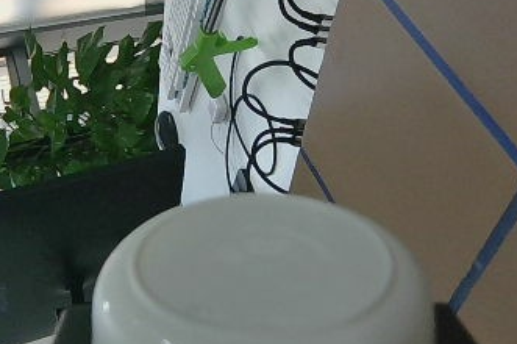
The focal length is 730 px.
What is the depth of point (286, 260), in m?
0.123
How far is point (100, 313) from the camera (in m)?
0.119
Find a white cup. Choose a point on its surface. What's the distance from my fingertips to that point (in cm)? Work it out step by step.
Where the fingertips would meet: pixel (255, 338), depth: about 16.0 cm
White cup: pixel (263, 319), depth: about 10.9 cm
Forward = object depth - fingertip depth = 10.9 - 16.0 = -5.1 cm
Right of the fingertips: about -0.3 cm
Down from the fingertips: about -2.1 cm
Total distance = sqrt(forward^2 + right^2 + down^2) = sqrt((-5.1)^2 + (-0.3)^2 + (-2.1)^2) = 5.5 cm
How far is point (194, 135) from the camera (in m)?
1.416
